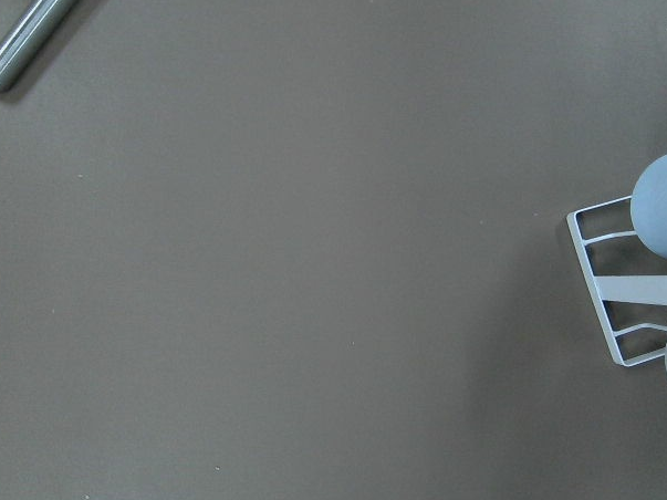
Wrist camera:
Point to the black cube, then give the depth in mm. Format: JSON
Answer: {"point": null, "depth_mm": null}
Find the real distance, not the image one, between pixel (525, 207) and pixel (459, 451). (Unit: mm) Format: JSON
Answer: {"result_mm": 209}
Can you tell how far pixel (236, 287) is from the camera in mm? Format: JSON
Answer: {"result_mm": 430}
